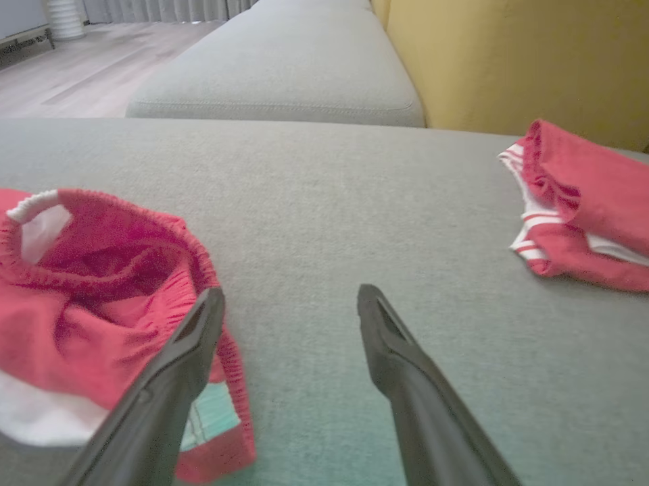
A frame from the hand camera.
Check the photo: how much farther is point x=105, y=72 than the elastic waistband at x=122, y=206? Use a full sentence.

Point x=105, y=72 is farther from the camera than the elastic waistband at x=122, y=206 by 176.0 centimeters.

